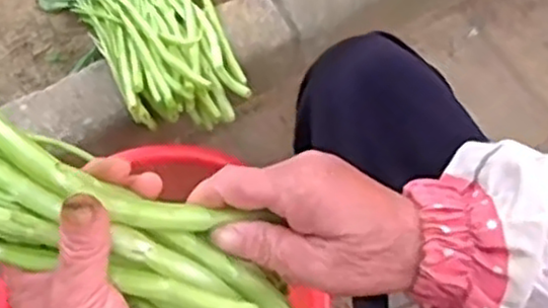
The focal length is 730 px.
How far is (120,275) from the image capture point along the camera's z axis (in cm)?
35.8

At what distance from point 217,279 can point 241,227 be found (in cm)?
2.8

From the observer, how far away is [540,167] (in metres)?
0.38

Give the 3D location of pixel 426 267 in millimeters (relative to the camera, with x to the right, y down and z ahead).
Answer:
(71, 53, 355)

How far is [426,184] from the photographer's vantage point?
1.279 ft

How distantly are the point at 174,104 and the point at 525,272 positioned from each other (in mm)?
549

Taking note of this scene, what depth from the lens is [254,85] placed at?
95.9cm

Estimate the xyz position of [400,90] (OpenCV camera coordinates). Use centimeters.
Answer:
(8.8, -4.5, 51.6)

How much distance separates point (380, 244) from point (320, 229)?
29 millimetres

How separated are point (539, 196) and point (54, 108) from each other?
653 millimetres

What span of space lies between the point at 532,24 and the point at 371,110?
73.0 cm

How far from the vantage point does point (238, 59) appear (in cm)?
92.7

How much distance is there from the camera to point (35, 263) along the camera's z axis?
35.9cm

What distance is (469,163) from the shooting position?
1.319 feet

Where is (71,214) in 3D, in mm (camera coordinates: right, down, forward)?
(-89, 26, 323)

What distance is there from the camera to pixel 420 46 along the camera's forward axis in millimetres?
1110

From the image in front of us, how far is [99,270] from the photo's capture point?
13.39 inches
